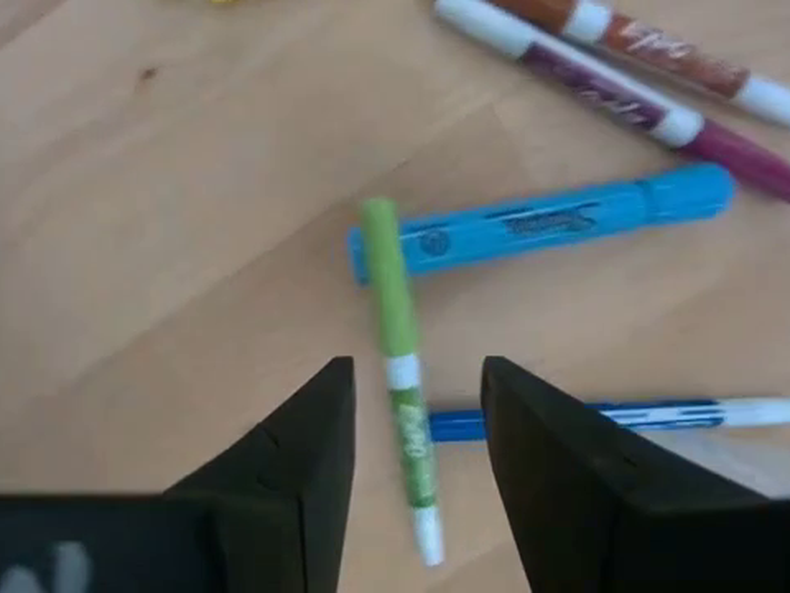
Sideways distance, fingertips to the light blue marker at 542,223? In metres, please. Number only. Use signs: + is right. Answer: 0.045
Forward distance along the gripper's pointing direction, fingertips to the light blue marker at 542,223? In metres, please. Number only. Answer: 0.064
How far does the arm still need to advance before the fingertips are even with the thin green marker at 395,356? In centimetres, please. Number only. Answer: 5.0
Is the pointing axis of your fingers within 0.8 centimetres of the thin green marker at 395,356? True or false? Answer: False.
